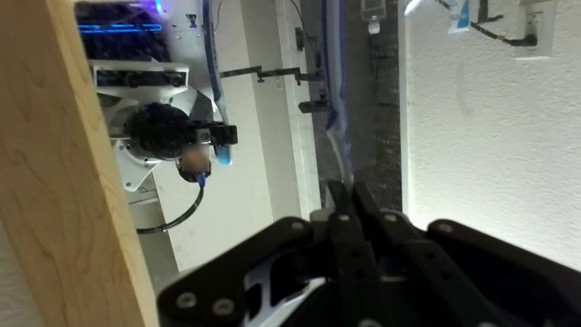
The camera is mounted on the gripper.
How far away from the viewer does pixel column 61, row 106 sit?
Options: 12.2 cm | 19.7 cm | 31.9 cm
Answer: 19.7 cm
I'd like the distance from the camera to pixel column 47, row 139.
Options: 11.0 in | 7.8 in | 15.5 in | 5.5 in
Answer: 7.8 in
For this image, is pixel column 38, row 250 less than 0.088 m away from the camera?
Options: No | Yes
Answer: No
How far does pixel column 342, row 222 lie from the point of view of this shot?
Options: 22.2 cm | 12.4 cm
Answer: 12.4 cm
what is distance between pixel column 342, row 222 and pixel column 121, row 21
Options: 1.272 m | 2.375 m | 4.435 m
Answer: 1.272 m
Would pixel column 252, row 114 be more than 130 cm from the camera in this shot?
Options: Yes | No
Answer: Yes
